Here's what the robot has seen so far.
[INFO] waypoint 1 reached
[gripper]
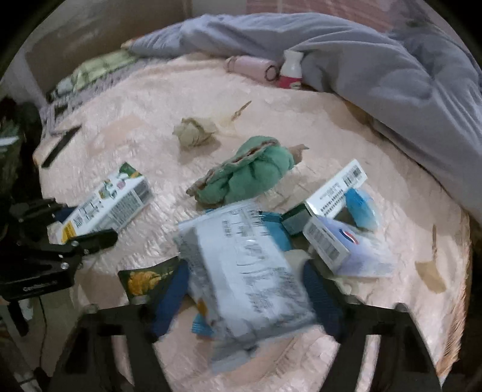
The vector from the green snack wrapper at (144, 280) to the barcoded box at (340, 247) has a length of 15.2 centimetres.
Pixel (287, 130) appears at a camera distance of 27.2 centimetres.
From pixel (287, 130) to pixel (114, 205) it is 26.2 centimetres.
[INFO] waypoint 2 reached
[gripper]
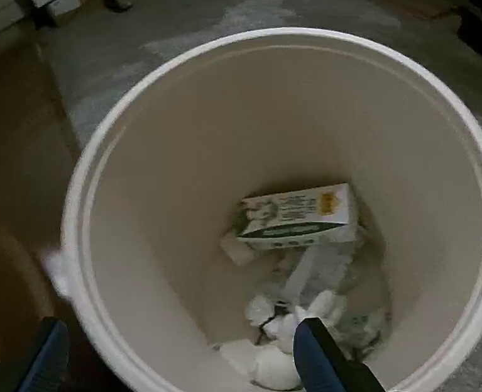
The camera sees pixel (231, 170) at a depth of 37.5 centimetres.
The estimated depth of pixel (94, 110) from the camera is 77.6 centimetres.
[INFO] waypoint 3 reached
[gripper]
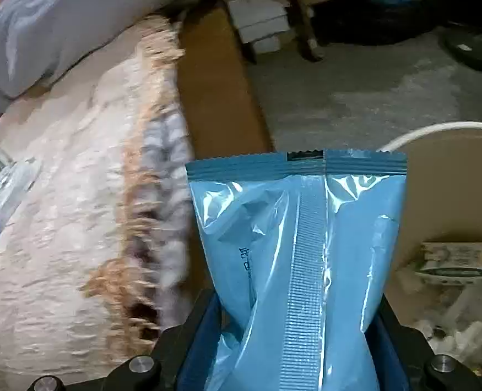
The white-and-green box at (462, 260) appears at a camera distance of 34.8 centimetres.
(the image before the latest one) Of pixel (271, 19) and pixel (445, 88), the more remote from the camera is pixel (271, 19).
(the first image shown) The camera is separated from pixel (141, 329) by 5.3 centimetres.
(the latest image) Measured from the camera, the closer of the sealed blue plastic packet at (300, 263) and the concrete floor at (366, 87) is the sealed blue plastic packet.
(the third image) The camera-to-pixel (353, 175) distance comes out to 11.9 centimetres.
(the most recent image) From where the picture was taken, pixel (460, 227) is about 36.2 centimetres away.
